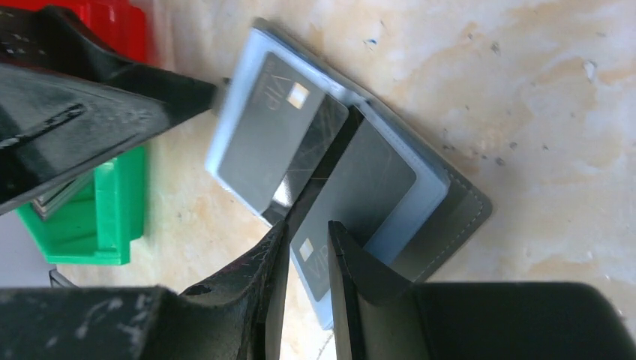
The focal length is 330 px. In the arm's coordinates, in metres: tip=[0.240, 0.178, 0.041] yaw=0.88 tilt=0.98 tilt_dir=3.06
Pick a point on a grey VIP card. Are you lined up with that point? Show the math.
Grey VIP card: pixel (286, 97)
Spot straight below the gripper: (348, 215)
Gap right in the image ~ -0.025 m
Gap up in the image ~ 0.061 m
Image right, in the arm's axes = (cos(yaw), sin(yaw)) = (cos(0.88), sin(0.88)) = (0.637, 0.771)
Image up, in the arm's axes = (-sin(yaw), cos(yaw)) = (-0.771, 0.637)
Move = gap right * image right + gap up * image up = -0.025 * (0.637, 0.771) + 0.061 * (-0.771, 0.637) = (-0.063, 0.020) m
Goal = tip + move = (0.240, 0.178) + (-0.063, 0.020) = (0.177, 0.198) m
Distance to move = sqrt((-0.063)**2 + 0.020**2) = 0.066 m
Lined up (within 0.02 m)? 0.066 >= 0.02, so no
